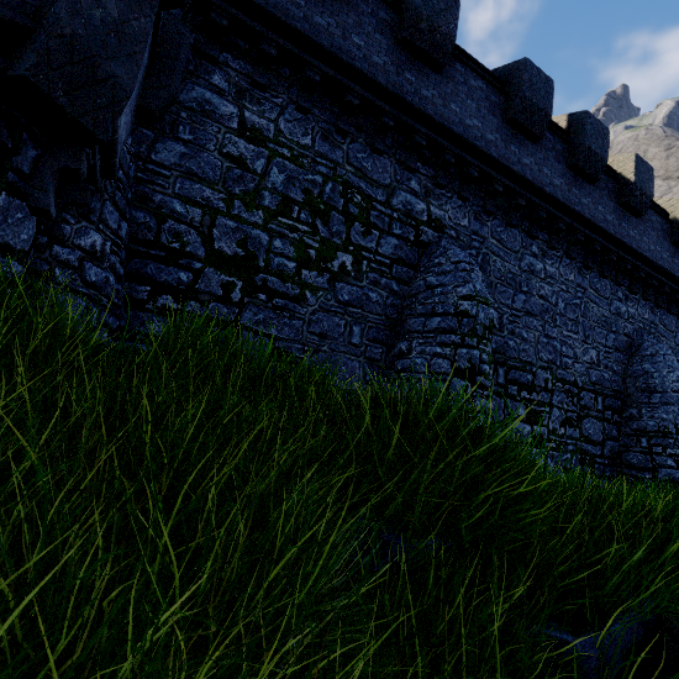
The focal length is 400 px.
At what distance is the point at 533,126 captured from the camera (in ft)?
37.4

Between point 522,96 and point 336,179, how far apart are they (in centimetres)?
631

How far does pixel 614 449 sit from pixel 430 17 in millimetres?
14173

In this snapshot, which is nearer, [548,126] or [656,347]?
[548,126]

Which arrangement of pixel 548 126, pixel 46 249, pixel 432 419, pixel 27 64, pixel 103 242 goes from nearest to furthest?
1. pixel 432 419
2. pixel 27 64
3. pixel 46 249
4. pixel 103 242
5. pixel 548 126

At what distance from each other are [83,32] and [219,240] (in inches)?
155

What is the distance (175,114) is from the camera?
7180mm

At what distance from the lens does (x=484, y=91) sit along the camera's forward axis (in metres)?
10.9

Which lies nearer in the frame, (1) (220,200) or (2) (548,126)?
(1) (220,200)

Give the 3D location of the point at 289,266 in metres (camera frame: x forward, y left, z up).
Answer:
(8.12, 1.04, 1.51)

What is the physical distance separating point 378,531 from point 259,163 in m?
7.46

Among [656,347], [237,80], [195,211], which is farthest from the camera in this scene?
[656,347]

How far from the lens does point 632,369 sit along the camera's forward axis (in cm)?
1451

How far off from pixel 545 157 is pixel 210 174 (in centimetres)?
1013

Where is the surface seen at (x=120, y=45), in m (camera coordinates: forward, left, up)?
(3.98, 2.25, 3.02)

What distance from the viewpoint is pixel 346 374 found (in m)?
8.62

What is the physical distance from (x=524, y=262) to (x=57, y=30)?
464 inches

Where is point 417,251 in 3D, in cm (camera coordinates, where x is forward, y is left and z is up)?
(992, -194, 221)

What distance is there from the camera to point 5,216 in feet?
12.7

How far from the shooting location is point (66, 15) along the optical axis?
3428mm

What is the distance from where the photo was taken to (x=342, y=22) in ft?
28.3

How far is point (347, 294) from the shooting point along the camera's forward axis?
28.8 feet
